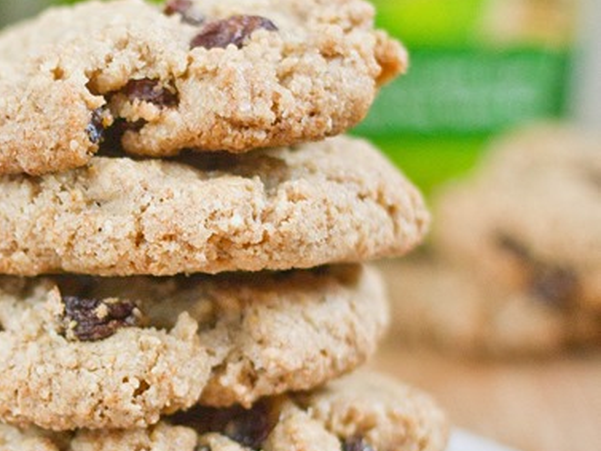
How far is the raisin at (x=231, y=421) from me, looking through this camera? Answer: 32.7 centimetres
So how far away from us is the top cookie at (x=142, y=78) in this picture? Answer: 31.5 centimetres
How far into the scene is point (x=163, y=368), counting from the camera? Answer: 31.2 centimetres
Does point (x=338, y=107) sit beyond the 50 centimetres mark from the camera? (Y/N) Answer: N
